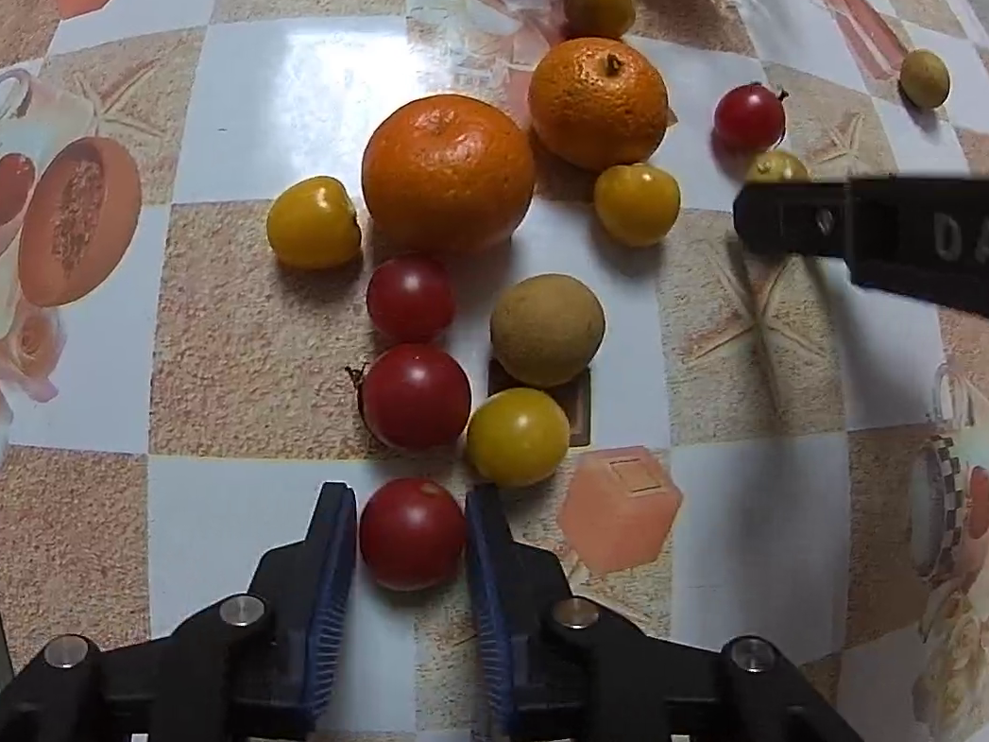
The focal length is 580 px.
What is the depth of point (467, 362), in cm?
13.6
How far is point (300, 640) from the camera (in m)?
0.073
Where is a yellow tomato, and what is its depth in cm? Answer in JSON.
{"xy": [313, 219], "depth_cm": 12.5}
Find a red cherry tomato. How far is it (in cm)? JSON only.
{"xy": [413, 531], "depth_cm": 11.1}
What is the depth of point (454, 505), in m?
0.117
